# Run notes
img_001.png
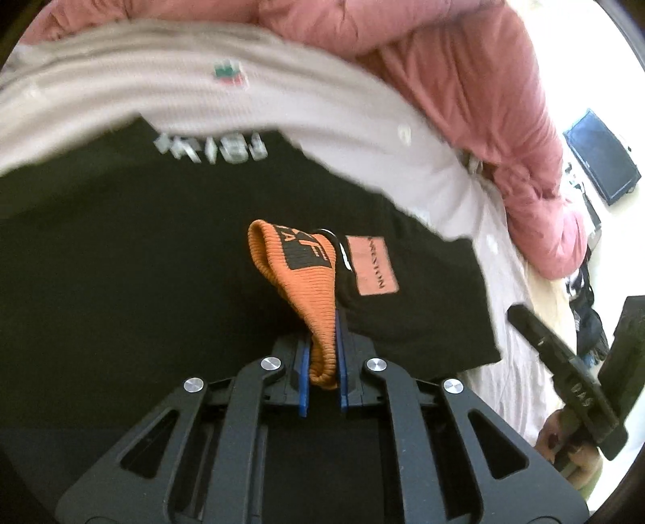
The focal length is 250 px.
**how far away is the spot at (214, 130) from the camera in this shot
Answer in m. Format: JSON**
{"answer_m": 0.182}

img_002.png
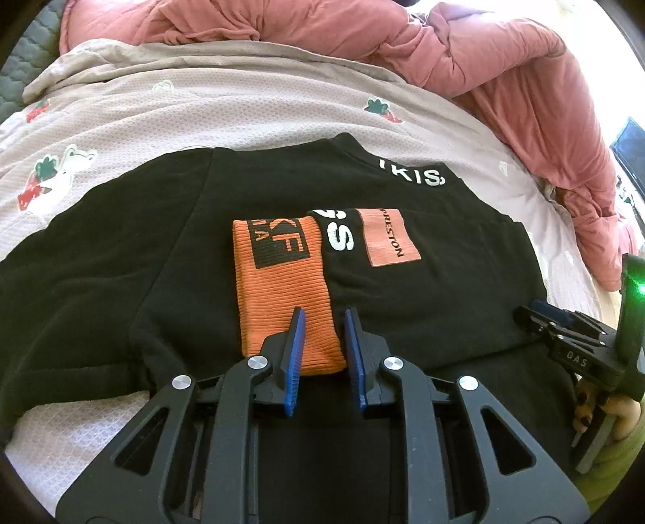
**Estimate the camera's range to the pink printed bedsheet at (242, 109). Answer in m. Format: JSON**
{"answer_m": 0.213}

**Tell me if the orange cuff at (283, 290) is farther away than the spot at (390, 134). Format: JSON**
{"answer": false}

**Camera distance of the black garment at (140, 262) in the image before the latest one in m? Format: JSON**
{"answer_m": 0.112}

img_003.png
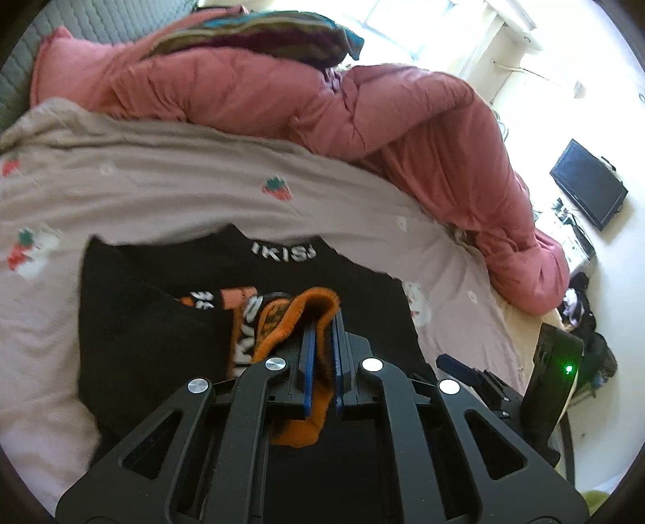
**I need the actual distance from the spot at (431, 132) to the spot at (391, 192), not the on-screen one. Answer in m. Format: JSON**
{"answer_m": 0.191}

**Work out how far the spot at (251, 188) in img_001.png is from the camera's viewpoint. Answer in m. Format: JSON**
{"answer_m": 0.172}

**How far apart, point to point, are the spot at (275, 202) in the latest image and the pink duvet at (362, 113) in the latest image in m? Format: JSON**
{"answer_m": 0.281}

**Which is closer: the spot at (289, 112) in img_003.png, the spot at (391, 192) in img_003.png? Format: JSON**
{"answer": "spot at (289, 112) in img_003.png"}

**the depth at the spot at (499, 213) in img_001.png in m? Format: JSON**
{"answer_m": 0.449}

